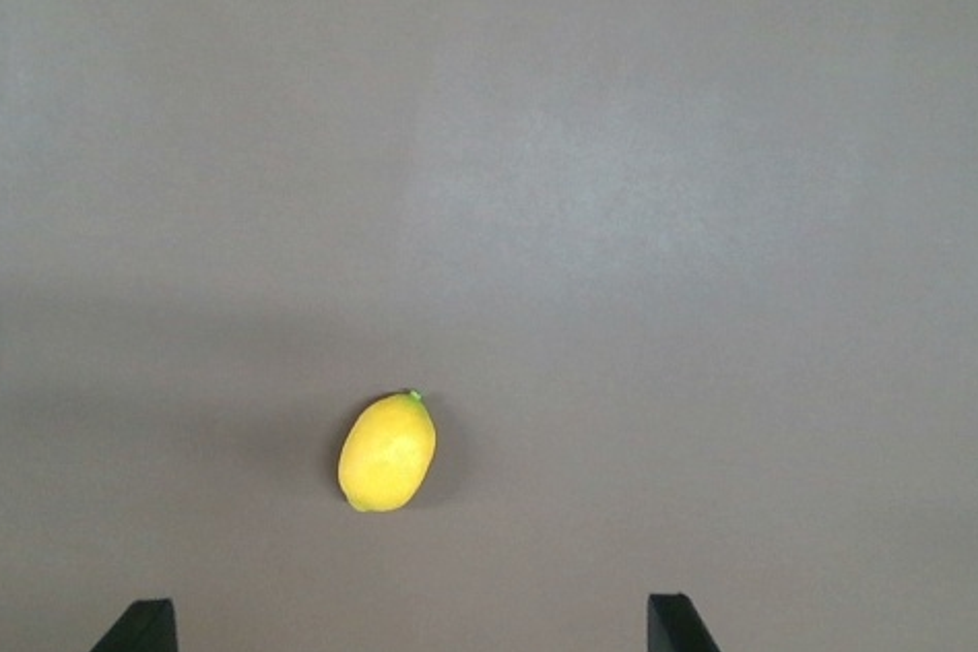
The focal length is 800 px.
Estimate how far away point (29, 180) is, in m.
0.580
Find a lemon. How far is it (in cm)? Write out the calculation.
Location: (386, 457)
Edge pixels: (386, 397), (386, 510)
Span in the image = 510 - 397 = 113 px
True span ~ 7.7 cm
Distance = focal length * true span / span in the image = 800 * 7.7 / 113 = 54.5 cm
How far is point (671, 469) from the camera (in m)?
0.615
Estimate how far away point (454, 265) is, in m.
0.595
